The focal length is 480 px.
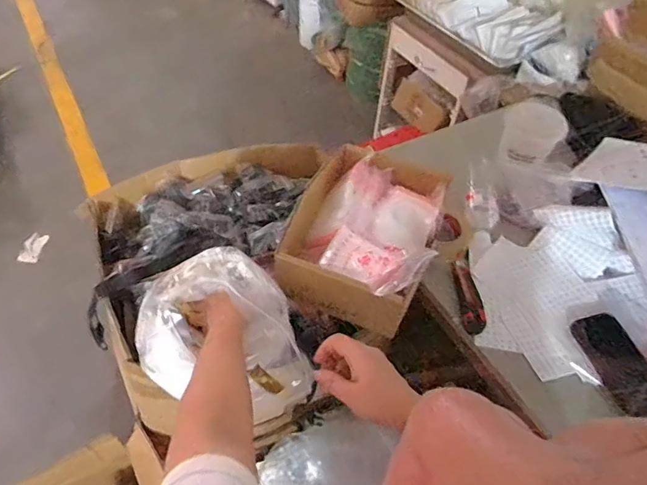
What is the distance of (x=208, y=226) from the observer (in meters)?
0.937

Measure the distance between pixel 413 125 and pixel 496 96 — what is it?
16.47 inches

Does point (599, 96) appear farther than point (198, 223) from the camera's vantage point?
Yes

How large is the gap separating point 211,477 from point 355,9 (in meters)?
2.359

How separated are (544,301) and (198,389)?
0.651 meters

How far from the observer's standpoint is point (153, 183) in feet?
3.250

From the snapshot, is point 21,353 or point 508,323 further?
point 21,353

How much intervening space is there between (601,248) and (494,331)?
0.258 meters

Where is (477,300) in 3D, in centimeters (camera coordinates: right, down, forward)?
(26.7, 10.2, 87.0)

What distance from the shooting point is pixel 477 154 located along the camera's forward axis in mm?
1035

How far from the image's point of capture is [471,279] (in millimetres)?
900

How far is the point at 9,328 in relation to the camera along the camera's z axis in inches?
67.08

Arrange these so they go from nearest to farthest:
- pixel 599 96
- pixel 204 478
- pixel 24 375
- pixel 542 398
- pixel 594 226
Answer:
pixel 204 478 → pixel 542 398 → pixel 594 226 → pixel 599 96 → pixel 24 375

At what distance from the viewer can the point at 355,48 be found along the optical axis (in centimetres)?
251.7

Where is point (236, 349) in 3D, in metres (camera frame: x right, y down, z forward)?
(-0.101, 0.123, 0.553)

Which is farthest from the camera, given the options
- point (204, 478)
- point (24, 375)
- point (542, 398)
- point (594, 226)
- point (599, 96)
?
point (24, 375)

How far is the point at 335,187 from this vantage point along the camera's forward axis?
865mm

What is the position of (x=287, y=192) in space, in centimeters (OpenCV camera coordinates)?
(-7.6, -10.5, 100.7)

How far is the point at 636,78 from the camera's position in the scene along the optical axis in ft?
3.653

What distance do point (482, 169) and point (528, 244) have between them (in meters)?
0.177

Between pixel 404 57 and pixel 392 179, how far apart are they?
107.9 cm

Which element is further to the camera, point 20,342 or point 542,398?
point 20,342

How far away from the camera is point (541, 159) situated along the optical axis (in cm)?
97.5
